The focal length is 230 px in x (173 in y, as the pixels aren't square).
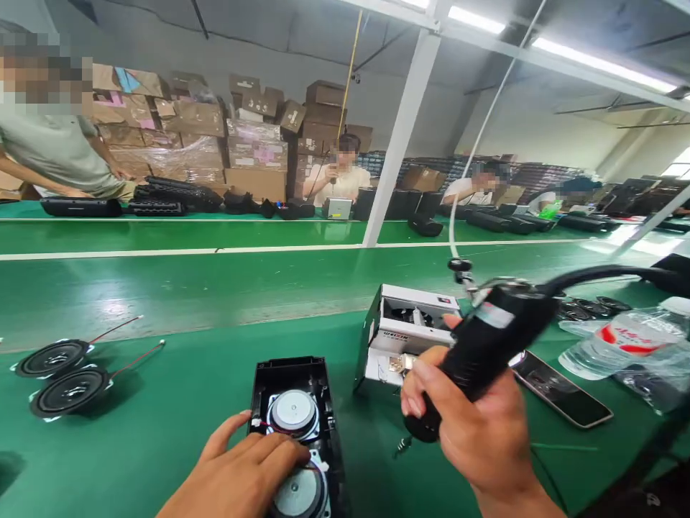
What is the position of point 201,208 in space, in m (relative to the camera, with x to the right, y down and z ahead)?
(-0.758, -0.357, 1.124)

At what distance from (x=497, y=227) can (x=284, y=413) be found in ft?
5.41

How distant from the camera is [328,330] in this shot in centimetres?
42.9

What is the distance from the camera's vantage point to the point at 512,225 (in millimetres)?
1441

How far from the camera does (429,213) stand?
139.5 centimetres

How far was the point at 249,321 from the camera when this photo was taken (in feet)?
1.45

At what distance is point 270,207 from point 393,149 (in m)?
0.75

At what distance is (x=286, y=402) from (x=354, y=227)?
118.6 cm

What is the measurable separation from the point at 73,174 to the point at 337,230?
1.36m

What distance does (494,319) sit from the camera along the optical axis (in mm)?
167

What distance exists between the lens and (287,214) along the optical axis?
1198mm

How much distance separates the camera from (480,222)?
1490 millimetres

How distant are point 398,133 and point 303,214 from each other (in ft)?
2.21

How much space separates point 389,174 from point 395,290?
1.805 ft

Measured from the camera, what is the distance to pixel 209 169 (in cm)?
269.0

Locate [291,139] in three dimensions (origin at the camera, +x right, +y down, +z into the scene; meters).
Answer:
(-0.759, -2.235, 3.118)

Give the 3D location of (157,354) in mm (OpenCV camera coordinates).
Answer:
(-303, 206, 338)

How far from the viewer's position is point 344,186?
1545 millimetres
